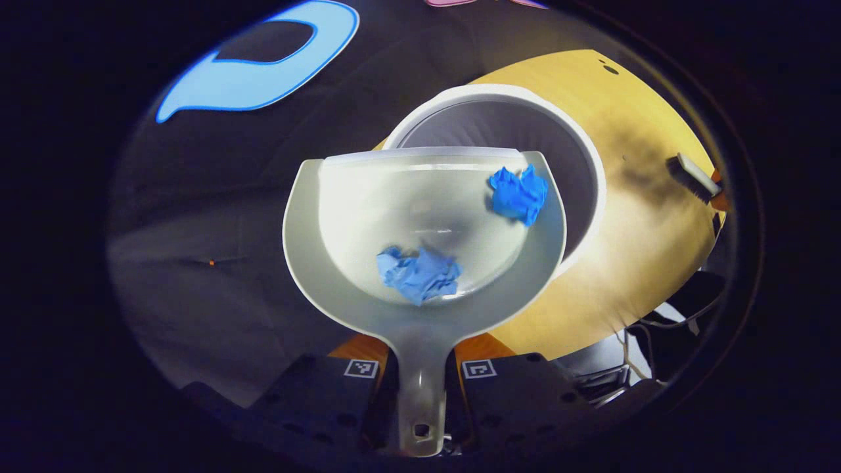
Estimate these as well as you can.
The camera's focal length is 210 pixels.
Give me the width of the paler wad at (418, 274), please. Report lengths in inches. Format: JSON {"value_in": 2.1}
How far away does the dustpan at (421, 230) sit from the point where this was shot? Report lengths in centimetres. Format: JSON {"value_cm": 14.8}
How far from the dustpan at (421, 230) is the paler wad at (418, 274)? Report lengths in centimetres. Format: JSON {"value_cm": 3.5}
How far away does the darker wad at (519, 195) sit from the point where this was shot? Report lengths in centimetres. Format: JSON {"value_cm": 12.9}
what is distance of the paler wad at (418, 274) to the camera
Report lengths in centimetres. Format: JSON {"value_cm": 13.6}
